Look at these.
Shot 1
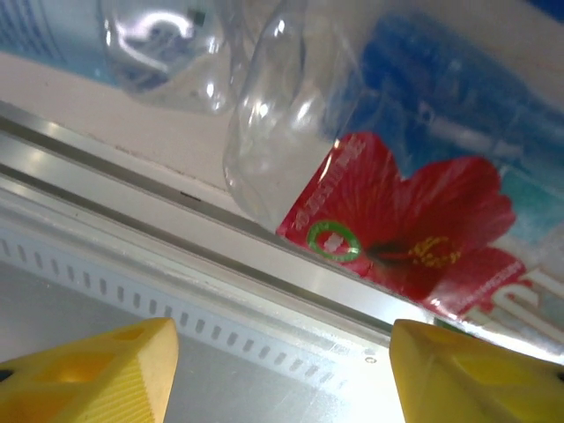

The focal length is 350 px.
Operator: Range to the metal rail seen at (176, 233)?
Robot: about 17.1 centimetres
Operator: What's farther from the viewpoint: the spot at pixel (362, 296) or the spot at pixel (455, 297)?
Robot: the spot at pixel (362, 296)
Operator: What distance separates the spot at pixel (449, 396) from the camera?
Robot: about 6.4 centimetres
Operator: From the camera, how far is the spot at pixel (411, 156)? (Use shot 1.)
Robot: about 6.1 centimetres
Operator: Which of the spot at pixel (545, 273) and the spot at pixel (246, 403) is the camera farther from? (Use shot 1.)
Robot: the spot at pixel (246, 403)
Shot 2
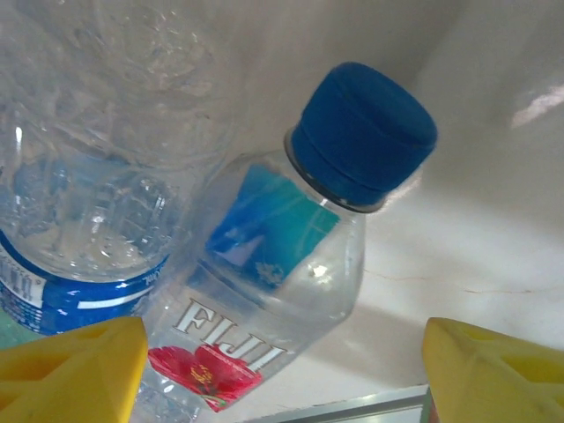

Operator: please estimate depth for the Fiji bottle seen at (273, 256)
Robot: about 8.6 centimetres
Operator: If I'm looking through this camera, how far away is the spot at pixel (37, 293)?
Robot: about 11.1 centimetres
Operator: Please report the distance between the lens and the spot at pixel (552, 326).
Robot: about 13.2 centimetres
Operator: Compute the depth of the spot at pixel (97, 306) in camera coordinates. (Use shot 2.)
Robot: about 11.8 centimetres
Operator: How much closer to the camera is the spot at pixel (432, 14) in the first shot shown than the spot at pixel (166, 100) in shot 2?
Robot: 3.9 centimetres
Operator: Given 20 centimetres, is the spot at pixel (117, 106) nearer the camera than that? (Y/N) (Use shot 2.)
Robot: Y
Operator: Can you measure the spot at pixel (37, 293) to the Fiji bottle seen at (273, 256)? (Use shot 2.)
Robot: about 8.3 centimetres
